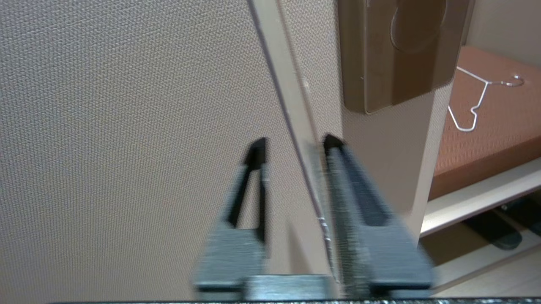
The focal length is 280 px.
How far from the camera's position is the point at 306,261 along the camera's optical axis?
0.31m

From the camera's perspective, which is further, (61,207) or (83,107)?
(61,207)

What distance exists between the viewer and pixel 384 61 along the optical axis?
0.16 metres

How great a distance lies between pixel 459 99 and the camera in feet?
2.41

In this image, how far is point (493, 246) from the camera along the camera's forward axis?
87.9 cm

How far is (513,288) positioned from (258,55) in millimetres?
1111

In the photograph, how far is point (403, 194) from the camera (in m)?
0.29

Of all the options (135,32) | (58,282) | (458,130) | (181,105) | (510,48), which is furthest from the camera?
(510,48)

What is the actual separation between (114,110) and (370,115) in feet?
0.56

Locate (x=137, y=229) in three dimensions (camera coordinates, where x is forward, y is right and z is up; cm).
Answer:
(21.7, -10.5, -5.8)

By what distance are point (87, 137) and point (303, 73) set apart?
134 millimetres

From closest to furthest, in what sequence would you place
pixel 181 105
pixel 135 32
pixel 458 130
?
pixel 135 32 → pixel 181 105 → pixel 458 130

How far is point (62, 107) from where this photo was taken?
148 mm

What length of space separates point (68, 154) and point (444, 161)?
65.7cm

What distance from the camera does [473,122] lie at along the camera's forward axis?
2.160 ft

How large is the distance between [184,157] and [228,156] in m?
0.03

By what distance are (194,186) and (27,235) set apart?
0.382ft

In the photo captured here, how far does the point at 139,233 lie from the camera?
8.62 inches

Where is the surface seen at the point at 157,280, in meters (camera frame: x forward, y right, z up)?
(0.260, -0.107, -0.117)

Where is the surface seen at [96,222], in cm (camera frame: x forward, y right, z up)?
(20.0, -12.7, -4.8)

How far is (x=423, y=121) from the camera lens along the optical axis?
22.9cm

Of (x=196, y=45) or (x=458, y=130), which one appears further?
(x=458, y=130)
